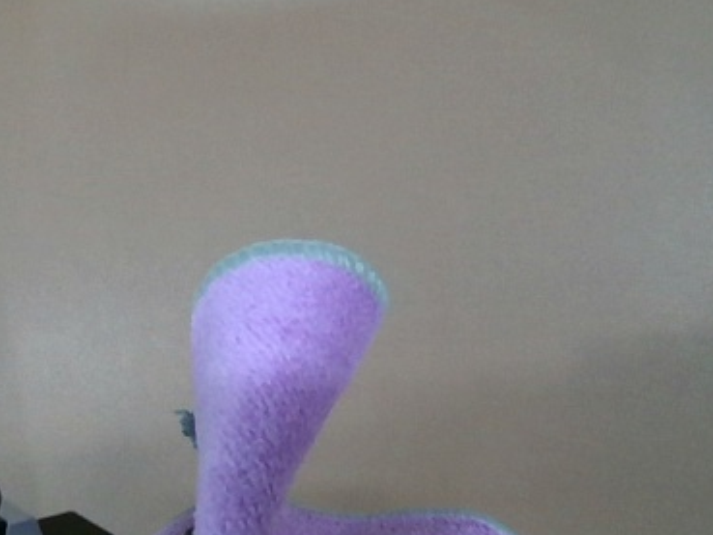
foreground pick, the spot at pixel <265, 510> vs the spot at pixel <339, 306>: spot at pixel <265, 510>
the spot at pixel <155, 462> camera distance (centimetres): 47.4
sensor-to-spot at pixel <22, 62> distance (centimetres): 52.4
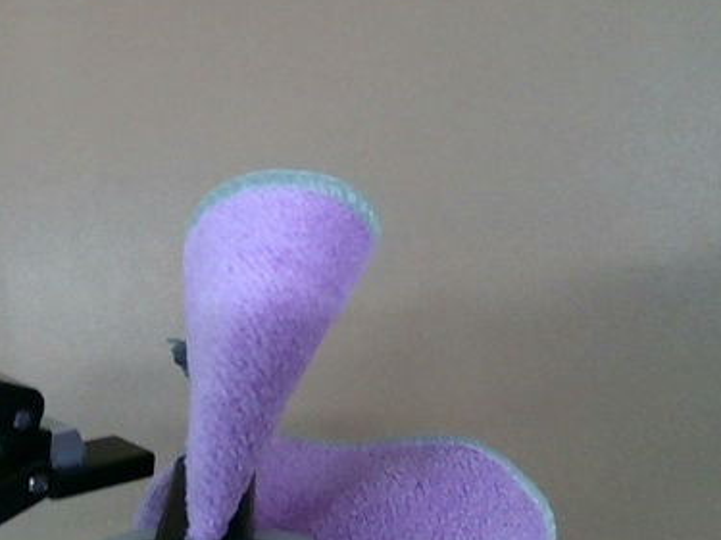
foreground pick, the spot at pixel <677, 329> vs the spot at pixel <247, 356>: spot at pixel <247, 356>
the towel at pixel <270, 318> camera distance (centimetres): 15.1
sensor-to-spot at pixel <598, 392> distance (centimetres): 42.4
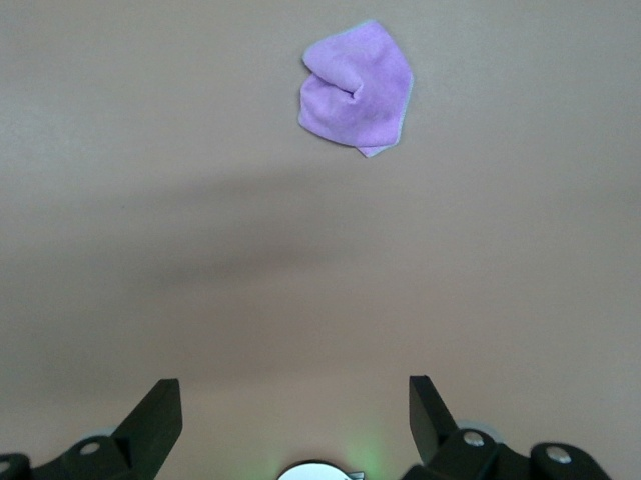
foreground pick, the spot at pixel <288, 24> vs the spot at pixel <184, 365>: spot at pixel <288, 24>
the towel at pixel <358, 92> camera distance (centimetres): 45.8
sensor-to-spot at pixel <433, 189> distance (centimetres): 54.1
